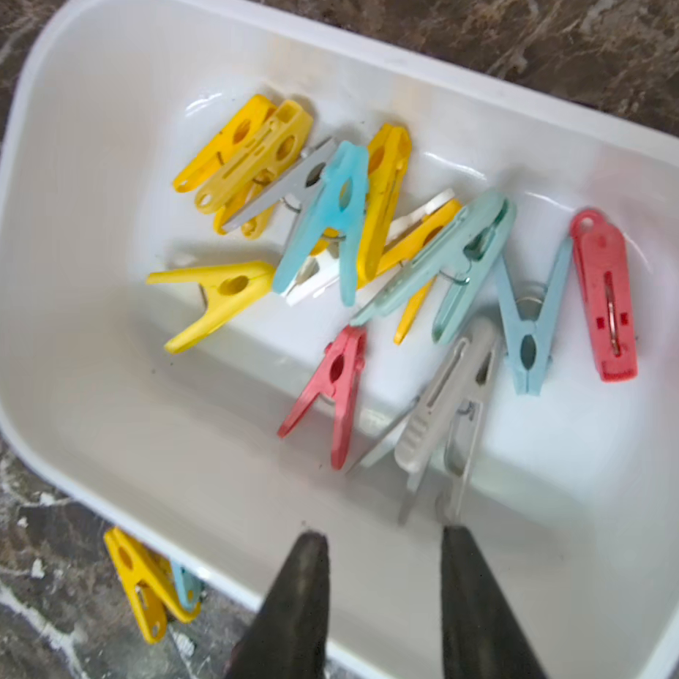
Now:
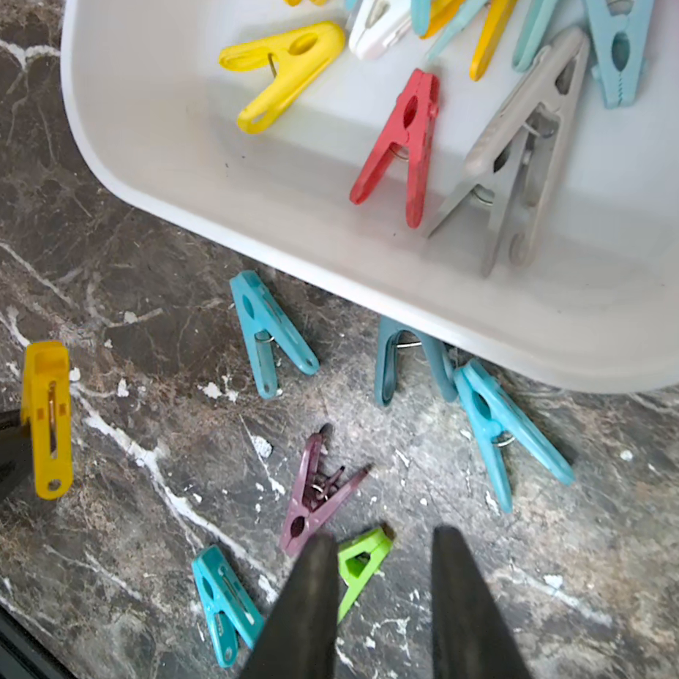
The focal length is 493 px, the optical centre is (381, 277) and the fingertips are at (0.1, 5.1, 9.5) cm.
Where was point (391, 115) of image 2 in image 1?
[319, 365]
